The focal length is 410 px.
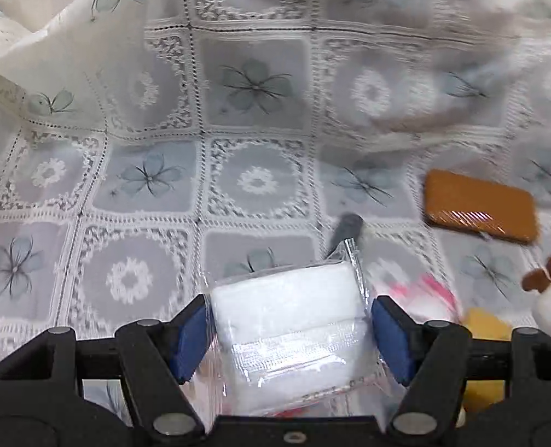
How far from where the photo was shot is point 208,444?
58mm

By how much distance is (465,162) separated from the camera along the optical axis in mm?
453

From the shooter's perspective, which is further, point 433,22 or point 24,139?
point 24,139

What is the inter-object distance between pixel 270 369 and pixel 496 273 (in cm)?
34.9

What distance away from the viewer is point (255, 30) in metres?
0.347

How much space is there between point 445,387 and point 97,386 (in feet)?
0.951

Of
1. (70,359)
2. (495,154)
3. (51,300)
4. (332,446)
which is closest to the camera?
(332,446)

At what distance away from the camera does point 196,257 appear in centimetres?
37.6

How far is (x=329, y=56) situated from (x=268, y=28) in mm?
66

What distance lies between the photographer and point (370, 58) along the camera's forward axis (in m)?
0.379

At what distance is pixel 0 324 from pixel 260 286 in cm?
29.6

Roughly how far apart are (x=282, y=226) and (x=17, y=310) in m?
0.270

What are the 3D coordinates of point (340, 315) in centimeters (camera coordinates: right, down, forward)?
(2.2, 3.1, 13.5)

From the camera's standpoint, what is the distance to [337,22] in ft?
1.153

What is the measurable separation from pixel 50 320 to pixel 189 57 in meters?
0.273

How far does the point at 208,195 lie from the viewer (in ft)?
1.388

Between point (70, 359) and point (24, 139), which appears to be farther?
point (24, 139)

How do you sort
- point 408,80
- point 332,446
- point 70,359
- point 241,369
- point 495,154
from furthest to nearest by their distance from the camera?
1. point 495,154
2. point 408,80
3. point 241,369
4. point 70,359
5. point 332,446

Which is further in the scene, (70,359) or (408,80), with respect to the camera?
(408,80)

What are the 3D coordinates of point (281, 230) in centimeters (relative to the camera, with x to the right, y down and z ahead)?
(0.6, 0.7, 40.7)

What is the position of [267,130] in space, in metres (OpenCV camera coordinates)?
(-0.009, -0.101, 0.439)

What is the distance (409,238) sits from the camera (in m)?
0.412

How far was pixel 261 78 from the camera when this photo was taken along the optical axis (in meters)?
0.382
